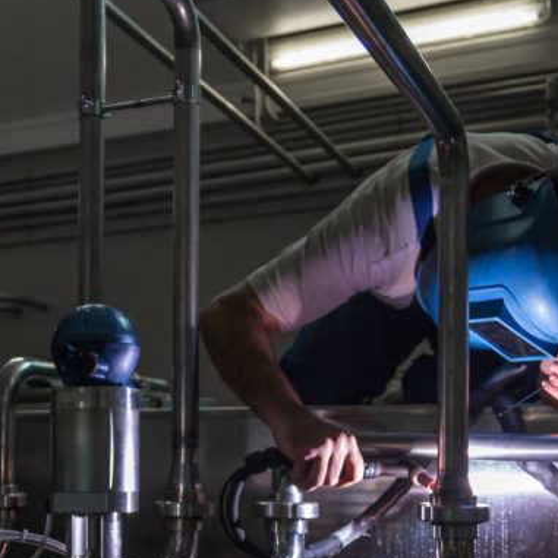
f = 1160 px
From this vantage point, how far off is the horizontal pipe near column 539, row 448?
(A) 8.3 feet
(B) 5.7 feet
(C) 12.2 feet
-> B
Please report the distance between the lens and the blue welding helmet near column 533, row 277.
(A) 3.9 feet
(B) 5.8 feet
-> B
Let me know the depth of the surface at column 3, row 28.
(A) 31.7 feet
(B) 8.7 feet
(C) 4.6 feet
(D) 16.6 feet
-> D
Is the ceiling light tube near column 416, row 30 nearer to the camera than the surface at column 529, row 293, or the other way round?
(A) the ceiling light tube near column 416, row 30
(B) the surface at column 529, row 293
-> B
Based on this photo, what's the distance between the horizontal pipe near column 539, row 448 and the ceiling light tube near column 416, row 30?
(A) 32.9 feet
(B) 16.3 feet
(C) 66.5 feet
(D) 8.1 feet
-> D
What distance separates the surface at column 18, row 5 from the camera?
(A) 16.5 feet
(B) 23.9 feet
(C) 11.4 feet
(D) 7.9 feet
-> A
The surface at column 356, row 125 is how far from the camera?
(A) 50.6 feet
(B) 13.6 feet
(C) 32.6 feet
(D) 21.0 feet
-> B
